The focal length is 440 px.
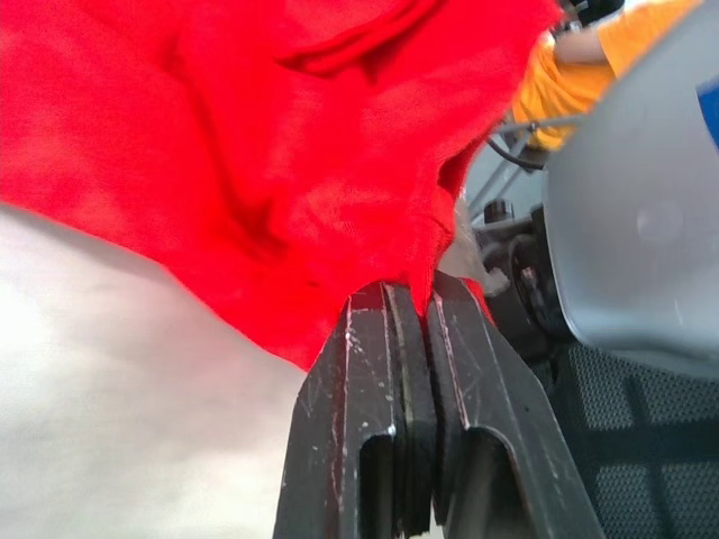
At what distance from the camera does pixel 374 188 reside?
0.099 meters

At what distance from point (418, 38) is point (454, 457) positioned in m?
0.109

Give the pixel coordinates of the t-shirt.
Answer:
[224,168]

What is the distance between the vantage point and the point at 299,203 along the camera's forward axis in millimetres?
115

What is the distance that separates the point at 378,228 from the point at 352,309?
2.8 cm

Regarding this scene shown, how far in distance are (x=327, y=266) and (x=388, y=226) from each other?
0.86 inches

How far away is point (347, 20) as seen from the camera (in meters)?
0.127

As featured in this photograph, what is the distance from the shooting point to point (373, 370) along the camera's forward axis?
61 millimetres

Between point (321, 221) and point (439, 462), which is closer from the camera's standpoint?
point (439, 462)

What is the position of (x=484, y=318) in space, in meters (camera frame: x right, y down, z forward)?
(0.020, 0.008, 0.071)

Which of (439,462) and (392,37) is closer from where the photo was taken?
(439,462)

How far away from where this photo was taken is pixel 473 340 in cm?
6.6

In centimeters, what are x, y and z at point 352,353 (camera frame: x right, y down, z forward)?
(-0.1, 1.2, 6.3)

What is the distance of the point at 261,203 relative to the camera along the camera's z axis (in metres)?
0.121

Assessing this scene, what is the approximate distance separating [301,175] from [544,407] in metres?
0.085

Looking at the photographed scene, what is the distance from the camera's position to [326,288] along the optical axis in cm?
10.9

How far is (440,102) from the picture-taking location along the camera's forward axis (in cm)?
10.3

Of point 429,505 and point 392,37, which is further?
point 392,37
